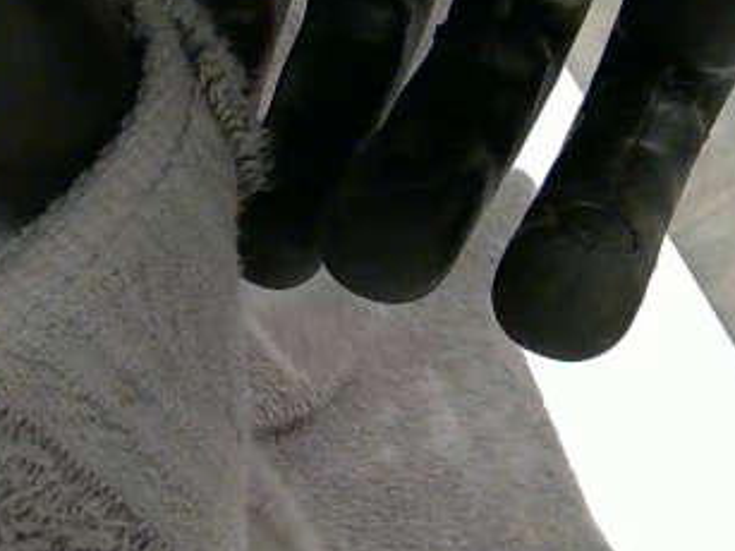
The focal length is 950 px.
In camera coordinates, point (x=652, y=382) has a depth of 24.1 inches.
A straight line from point (x=652, y=382) to point (x=642, y=468) would be 3.0 inches long.
Point (x=642, y=468) lies at roughly 21.7 inches from the camera.
In this image, the depth of point (x=673, y=327) is roughly 26.4 inches.
The camera sees point (x=657, y=425) at a depth of 23.1 inches.
